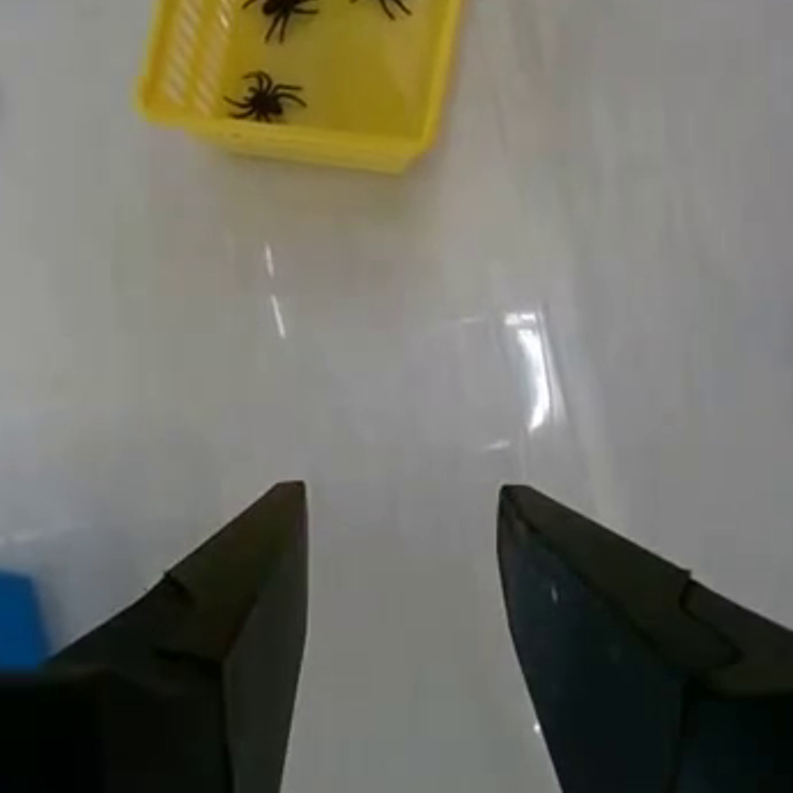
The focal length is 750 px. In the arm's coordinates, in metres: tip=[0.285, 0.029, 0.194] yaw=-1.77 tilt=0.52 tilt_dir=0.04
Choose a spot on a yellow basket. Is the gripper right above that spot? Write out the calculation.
Yellow basket: pixel (368, 60)
Spot straight below the gripper: (429, 508)
Error right in the image ≈ -0.022 m
Error up in the image ≈ 0.193 m
Image right, in the arm's axes = (cos(yaw), sin(yaw)) = (cos(-1.77), sin(-1.77)) = (-0.198, -0.980)
Image up, in the arm's axes = (-sin(yaw), cos(yaw)) = (0.980, -0.198)
Move = error right · image right + error up · image up = -0.022 · (-0.198, -0.980) + 0.193 · (0.980, -0.198) = (0.193, -0.017) m
Target = tip + move = (0.285, 0.029) + (0.193, -0.017) = (0.478, 0.012) m
Length of the move = √(0.193² + (-0.017)²) = 0.194 m
Lined up (within 0.02 m)? 0.194 ≥ 0.02, so no
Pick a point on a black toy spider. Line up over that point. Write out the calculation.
Black toy spider: pixel (272, 1)
Spot straight below the gripper: (429, 508)
Error right in the image ≈ -0.064 m
Error up in the image ≈ 0.223 m
Image right, in the arm's axes = (cos(yaw), sin(yaw)) = (cos(-1.77), sin(-1.77)) = (-0.198, -0.980)
Image up, in the arm's axes = (-sin(yaw), cos(yaw)) = (0.980, -0.198)
Move = error right · image right + error up · image up = -0.064 · (-0.198, -0.980) + 0.223 · (0.980, -0.198) = (0.231, 0.019) m
Target = tip + move = (0.285, 0.029) + (0.231, 0.019) = (0.516, 0.048) m
Length of the move = √(0.231² + 0.019²) = 0.232 m
Lined up before moving (within 0.02 m)? 0.232 ≥ 0.02, so no
